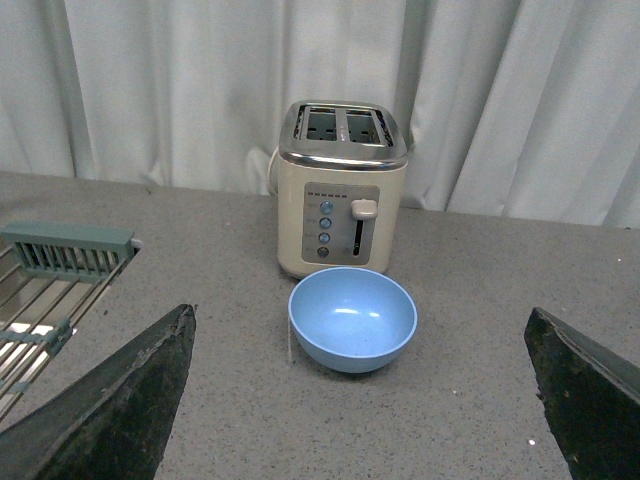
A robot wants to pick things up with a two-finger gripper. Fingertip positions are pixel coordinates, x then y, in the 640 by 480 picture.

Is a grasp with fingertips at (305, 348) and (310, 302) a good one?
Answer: No

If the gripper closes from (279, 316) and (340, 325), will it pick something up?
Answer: Yes

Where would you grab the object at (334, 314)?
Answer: [[272, 330], [344, 326]]

